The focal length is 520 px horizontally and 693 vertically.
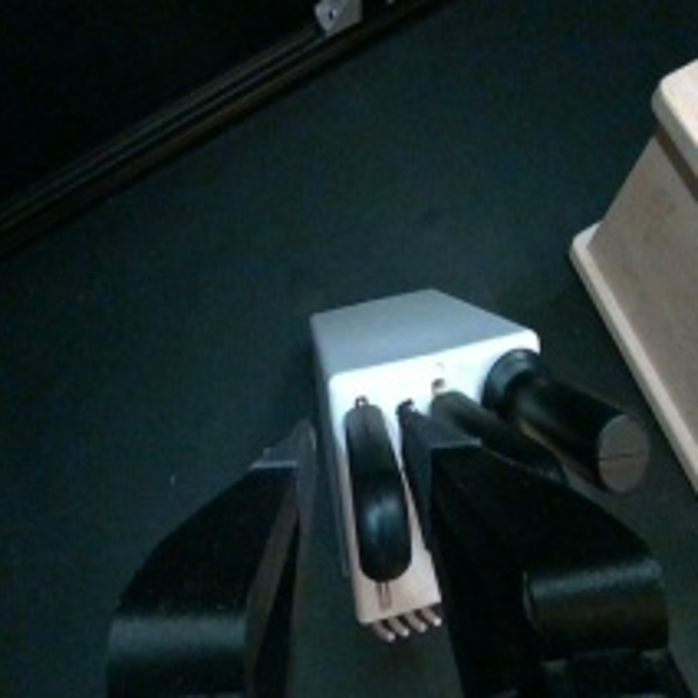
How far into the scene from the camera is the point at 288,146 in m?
0.35

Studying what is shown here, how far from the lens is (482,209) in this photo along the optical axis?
13.11 inches

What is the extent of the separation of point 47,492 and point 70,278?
103mm

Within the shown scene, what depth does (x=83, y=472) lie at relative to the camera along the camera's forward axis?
292 mm

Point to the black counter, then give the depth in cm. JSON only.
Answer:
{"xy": [126, 363], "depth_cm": 31.0}

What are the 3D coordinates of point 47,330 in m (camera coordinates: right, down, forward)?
(-0.186, -0.008, 0.318)

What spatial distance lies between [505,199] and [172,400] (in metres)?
0.23

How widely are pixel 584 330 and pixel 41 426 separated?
325mm

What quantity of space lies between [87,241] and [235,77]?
0.416 ft

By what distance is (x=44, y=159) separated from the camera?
0.32 meters

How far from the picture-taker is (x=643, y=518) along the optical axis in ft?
0.91

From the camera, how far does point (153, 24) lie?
29.9cm

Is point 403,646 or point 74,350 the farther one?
point 74,350

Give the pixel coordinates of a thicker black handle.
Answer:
(574, 426)

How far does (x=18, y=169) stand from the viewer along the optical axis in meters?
0.31

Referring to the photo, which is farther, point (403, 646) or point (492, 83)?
point (492, 83)

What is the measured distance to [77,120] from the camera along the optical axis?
12.29 inches

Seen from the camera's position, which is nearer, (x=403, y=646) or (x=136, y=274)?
(x=403, y=646)

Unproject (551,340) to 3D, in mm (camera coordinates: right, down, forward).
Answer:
(121, -4, 307)
